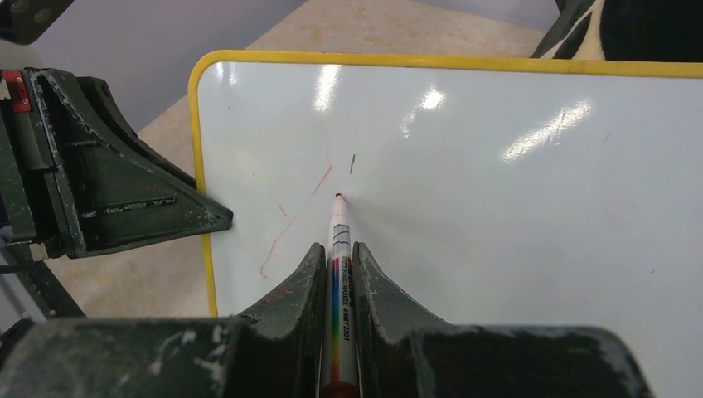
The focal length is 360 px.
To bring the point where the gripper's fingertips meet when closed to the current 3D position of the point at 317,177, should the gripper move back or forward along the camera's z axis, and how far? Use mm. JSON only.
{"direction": "forward", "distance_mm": 57}

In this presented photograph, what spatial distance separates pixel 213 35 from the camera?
0.656 meters

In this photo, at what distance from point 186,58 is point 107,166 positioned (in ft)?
1.714

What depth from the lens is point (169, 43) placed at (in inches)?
23.67

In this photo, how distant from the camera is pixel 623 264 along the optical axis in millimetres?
174

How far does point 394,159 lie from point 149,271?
365mm

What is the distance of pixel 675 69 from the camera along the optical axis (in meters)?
0.144

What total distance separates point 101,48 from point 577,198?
64.0 centimetres

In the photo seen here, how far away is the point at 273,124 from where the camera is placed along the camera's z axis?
202 millimetres

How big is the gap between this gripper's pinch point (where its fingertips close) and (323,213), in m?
0.066

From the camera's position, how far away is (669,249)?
0.545 ft

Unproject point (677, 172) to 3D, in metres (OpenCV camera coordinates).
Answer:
(0.143, -0.013, 0.155)

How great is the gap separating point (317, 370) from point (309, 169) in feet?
0.436

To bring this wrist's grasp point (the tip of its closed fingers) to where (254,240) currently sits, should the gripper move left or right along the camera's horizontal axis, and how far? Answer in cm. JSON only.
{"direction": "left", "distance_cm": 5.9}

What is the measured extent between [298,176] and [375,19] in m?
0.546

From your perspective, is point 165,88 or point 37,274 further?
point 165,88

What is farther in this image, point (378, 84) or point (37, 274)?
point (37, 274)

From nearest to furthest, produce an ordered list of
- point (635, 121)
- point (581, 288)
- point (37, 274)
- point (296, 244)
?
point (635, 121) < point (581, 288) < point (296, 244) < point (37, 274)

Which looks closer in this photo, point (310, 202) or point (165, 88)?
point (310, 202)

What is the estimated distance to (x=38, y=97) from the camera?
17.3 centimetres

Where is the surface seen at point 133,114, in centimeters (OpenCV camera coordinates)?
(-37.0, -14.6, 60.0)

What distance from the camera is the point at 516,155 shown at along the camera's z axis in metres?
0.172

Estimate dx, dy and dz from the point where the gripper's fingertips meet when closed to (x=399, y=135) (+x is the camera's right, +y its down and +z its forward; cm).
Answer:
(2.9, -5.4, 3.6)

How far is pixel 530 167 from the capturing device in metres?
0.172

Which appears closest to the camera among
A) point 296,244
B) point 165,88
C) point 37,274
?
point 296,244

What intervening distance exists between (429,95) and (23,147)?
202mm

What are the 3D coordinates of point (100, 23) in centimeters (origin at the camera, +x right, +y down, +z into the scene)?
(-36.4, -25.7, 51.3)
